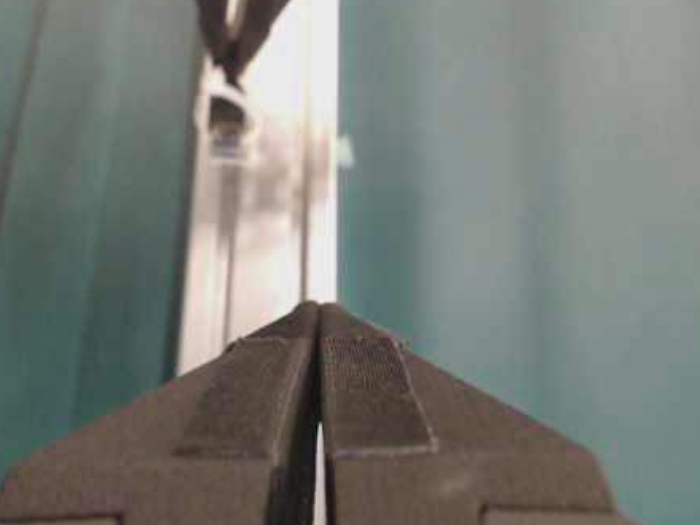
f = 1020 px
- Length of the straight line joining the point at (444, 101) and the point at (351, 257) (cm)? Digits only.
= 9.9
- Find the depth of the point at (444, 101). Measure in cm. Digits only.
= 48.0
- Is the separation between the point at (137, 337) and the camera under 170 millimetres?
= Nope.
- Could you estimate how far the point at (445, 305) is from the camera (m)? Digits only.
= 0.419
